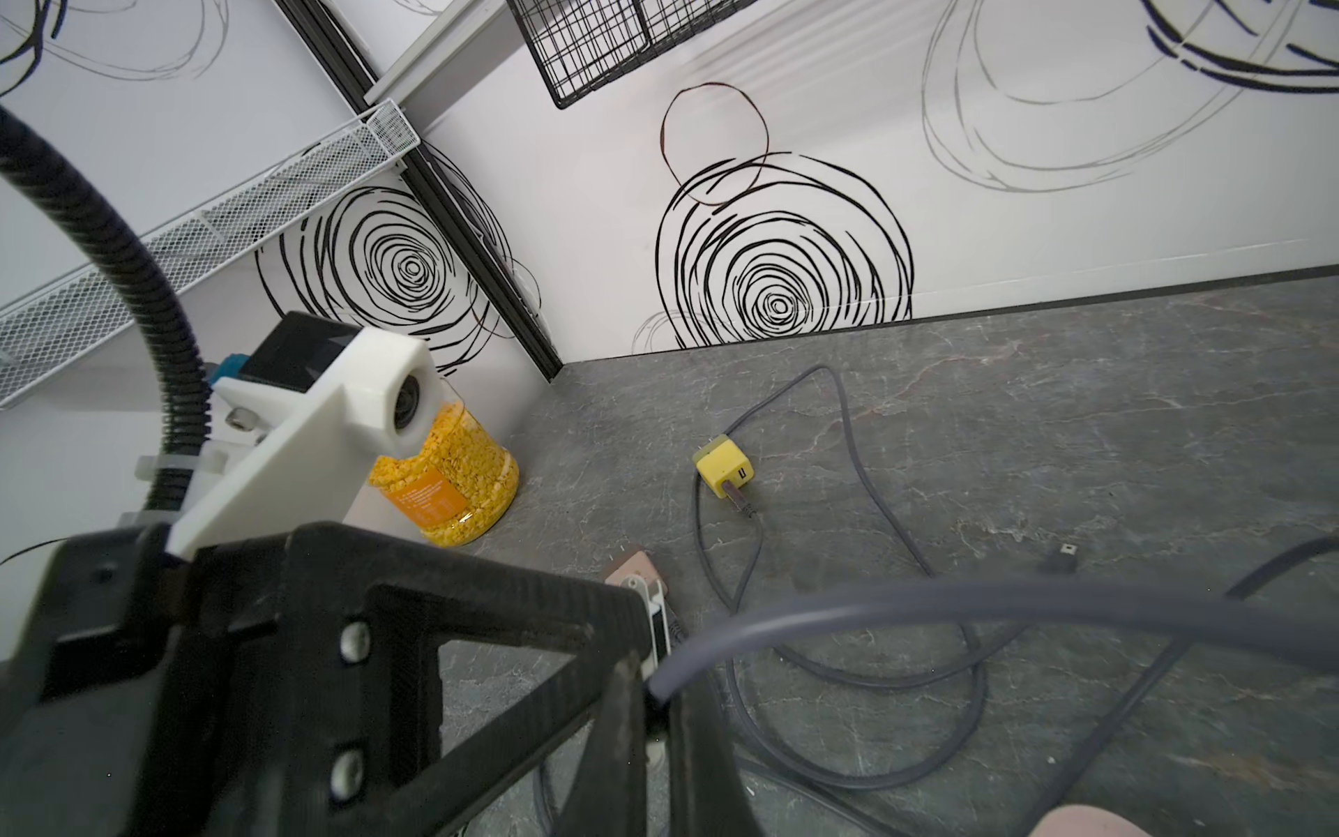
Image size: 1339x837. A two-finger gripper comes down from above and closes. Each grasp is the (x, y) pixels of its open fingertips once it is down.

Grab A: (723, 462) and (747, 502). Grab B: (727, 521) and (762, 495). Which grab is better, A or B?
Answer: B

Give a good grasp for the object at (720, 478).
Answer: [[705, 501], [758, 460]]

